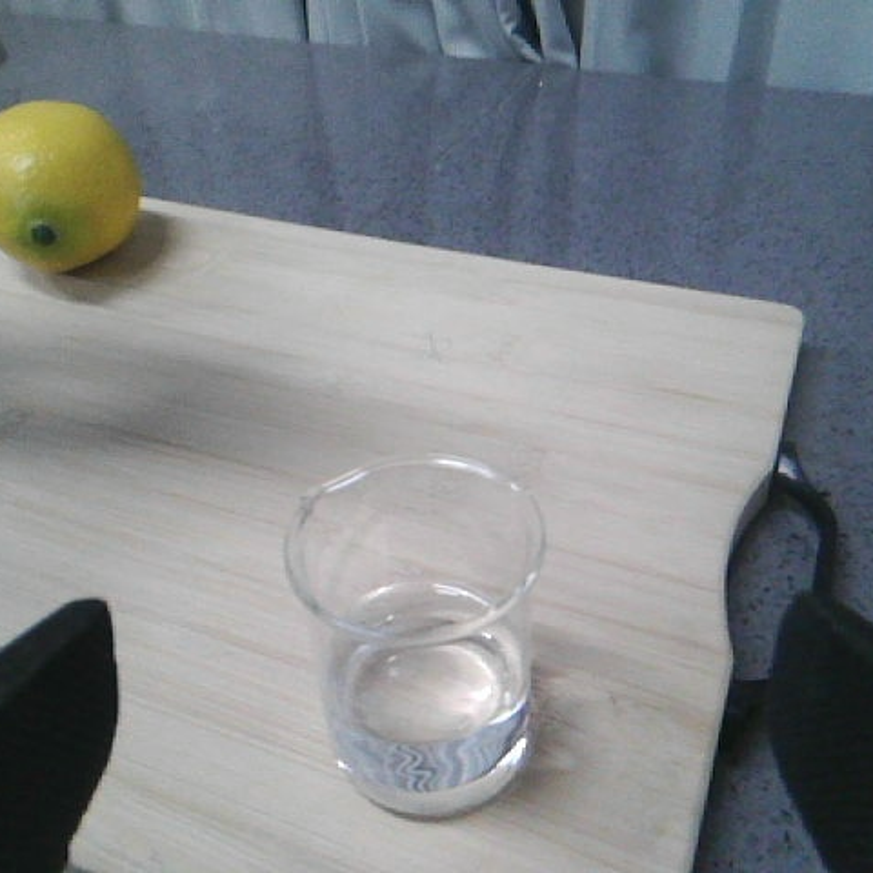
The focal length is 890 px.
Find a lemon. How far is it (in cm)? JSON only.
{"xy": [50, 182], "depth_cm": 35.1}
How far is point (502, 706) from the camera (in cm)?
18.1
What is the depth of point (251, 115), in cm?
61.5
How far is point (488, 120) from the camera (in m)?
0.592
